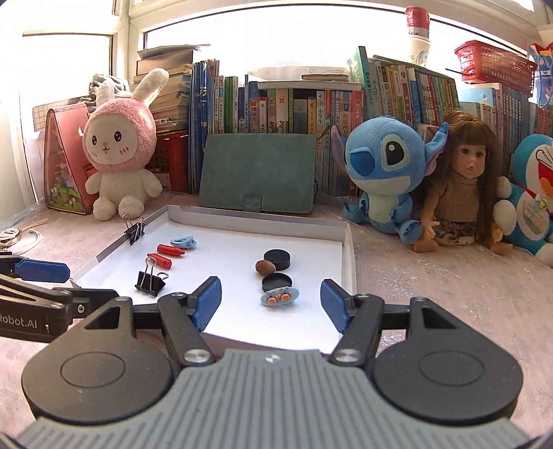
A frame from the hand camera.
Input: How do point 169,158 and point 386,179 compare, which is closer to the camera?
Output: point 386,179
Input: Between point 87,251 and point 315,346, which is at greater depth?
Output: point 87,251
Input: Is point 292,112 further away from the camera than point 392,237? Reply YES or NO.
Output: YES
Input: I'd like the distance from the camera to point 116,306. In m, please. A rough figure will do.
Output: approximately 0.08 m
